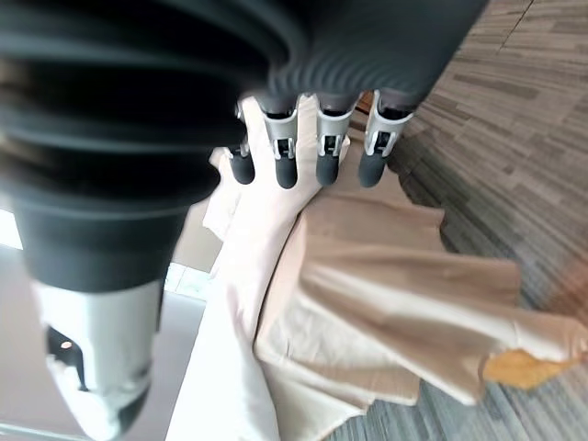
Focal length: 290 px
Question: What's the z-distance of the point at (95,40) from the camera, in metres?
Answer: Roughly 0.047 metres.

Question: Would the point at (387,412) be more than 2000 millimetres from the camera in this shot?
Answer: No

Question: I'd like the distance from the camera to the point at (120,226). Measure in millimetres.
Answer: 64 millimetres, roughly.

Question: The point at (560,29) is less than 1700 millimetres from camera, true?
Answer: Yes

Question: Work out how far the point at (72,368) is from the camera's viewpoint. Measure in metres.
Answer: Depth: 0.084 metres.

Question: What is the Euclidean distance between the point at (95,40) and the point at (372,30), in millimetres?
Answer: approx 57 millimetres

